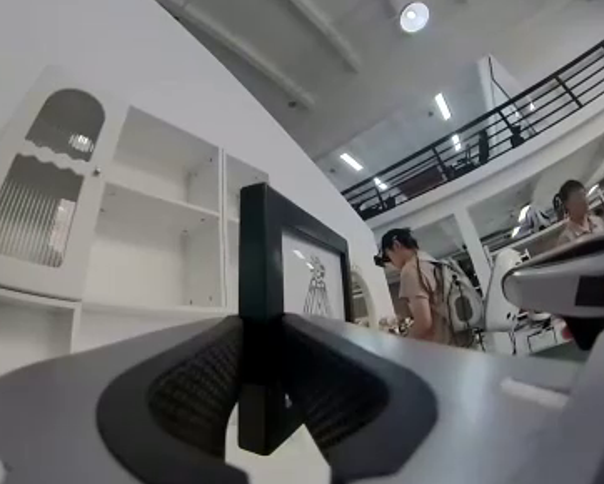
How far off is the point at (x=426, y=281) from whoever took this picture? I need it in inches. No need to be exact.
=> 51 inches
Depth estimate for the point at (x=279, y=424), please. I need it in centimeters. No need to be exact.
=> 11 centimeters
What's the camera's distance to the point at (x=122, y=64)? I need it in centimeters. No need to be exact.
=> 88 centimeters
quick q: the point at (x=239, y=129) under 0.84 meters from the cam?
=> No
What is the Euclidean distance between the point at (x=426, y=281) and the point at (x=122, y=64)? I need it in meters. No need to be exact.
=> 1.96 meters
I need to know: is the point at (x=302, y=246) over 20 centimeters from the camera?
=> No
